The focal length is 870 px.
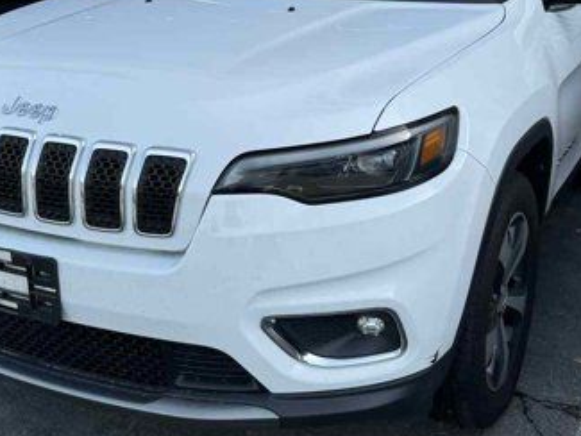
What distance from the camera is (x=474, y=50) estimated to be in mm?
2525

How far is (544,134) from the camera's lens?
2878 millimetres

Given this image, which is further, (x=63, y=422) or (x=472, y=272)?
(x=63, y=422)

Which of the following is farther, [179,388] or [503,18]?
[503,18]

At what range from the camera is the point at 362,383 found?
7.06 feet

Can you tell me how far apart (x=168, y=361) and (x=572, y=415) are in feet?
4.92

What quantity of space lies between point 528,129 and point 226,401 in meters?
1.25

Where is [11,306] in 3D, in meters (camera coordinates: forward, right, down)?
(2.30, -0.74, 0.23)

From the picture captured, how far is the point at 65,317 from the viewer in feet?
7.30

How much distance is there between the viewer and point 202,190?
2042 mm

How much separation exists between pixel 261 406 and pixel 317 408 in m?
0.13

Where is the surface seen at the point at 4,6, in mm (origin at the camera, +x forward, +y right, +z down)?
(4732, -1594, -1179)

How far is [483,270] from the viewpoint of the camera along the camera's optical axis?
2.35 meters

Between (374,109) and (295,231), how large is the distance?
0.36 meters

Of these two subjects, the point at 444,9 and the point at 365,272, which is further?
the point at 444,9

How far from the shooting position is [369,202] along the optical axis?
6.76 feet

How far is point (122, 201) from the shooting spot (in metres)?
2.10

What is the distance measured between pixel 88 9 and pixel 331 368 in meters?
1.74

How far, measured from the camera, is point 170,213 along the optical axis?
6.82 feet

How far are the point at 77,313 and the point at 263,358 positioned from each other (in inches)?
19.3

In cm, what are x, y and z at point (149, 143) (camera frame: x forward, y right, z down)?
(210, -34, -18)
